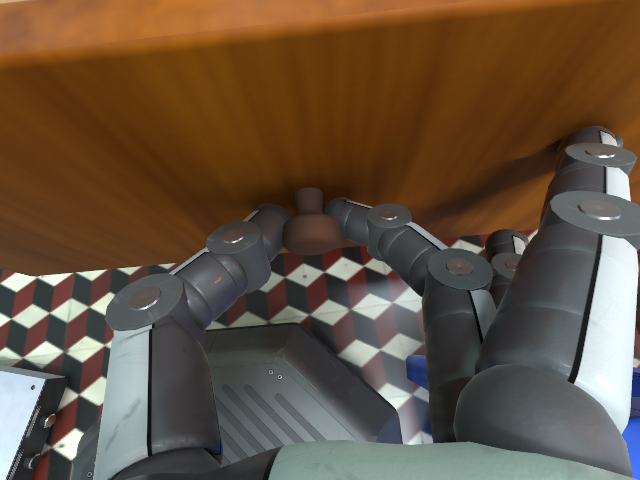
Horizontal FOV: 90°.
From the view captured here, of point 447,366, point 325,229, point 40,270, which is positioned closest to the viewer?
point 447,366

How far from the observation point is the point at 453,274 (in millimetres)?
88

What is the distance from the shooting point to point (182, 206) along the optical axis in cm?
13.5

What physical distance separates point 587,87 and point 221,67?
9.8 centimetres

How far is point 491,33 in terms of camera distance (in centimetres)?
7.1

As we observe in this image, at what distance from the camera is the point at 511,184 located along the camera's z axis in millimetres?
140

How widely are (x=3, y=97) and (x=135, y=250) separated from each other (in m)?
0.114

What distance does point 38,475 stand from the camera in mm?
680

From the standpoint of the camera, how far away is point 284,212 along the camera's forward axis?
12.7 cm

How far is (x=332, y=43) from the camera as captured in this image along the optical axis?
0.229 ft

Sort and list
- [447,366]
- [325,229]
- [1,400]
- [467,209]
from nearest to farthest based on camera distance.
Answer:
[447,366], [325,229], [467,209], [1,400]

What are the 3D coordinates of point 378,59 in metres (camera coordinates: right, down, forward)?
(0.014, -0.042, 0.075)

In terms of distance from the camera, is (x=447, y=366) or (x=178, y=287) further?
(x=178, y=287)

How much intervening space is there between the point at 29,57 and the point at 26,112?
1.9cm

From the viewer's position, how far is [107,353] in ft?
2.489

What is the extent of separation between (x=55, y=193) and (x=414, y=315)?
2.400 ft

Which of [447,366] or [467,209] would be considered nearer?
[447,366]

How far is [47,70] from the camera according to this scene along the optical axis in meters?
0.071

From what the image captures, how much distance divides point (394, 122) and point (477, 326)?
0.201 ft

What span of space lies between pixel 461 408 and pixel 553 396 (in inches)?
0.44

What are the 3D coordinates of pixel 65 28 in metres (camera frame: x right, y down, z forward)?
(-0.055, -0.046, 0.069)

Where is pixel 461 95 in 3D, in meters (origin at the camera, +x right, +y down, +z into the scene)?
(0.039, -0.040, 0.087)

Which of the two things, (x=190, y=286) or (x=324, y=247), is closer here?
(x=190, y=286)
